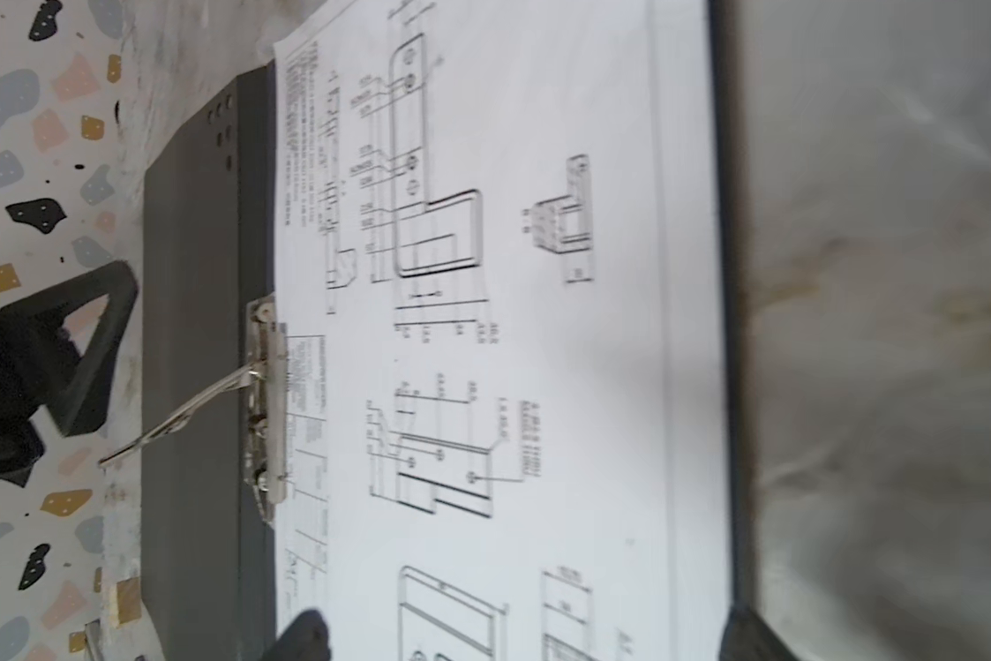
Prompt: Toward which side of the picture must the metal clip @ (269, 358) be pushed to come into line with the gripper?
Response: right

Prompt: Would the gripper's fingertips be short of the metal clip after a 30 cm push forward? Answer yes or no.
Response: no

